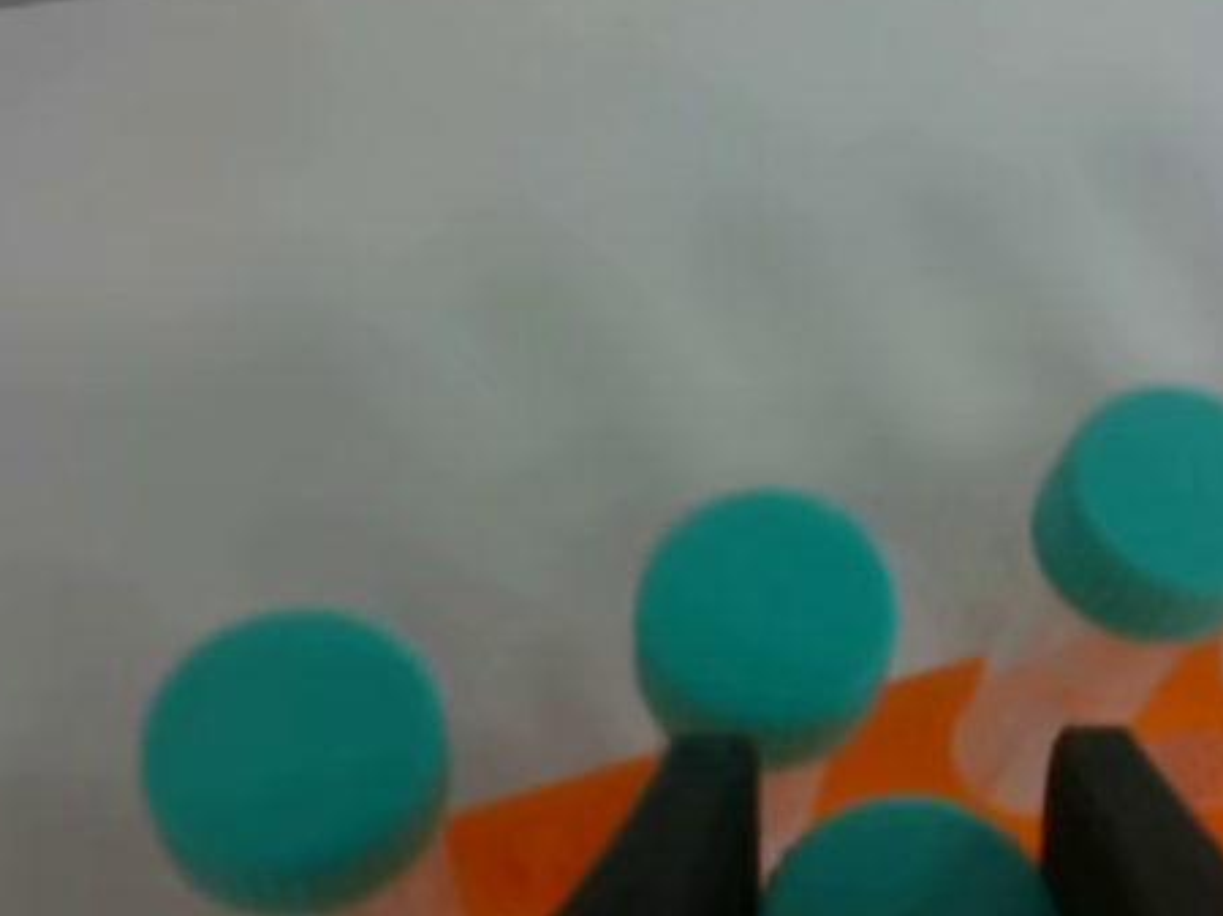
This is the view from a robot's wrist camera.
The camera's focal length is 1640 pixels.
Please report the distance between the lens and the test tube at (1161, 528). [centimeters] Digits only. 11.5
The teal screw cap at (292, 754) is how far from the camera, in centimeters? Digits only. 9.7
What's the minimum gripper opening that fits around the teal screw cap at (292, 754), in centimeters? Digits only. 1.7
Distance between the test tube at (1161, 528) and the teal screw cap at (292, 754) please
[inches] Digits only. 2.3
